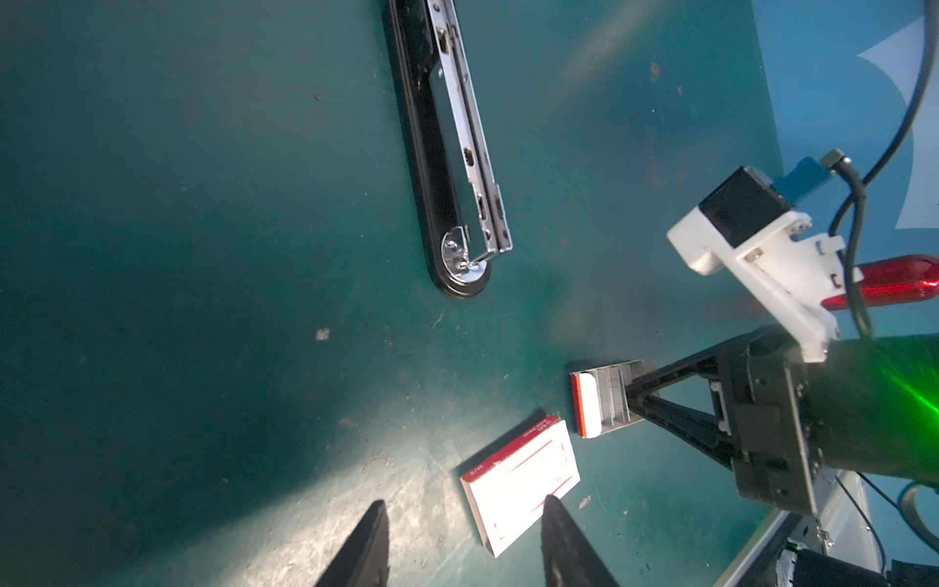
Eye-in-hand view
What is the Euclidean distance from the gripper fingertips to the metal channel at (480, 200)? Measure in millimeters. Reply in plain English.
About 122 mm straight-line.
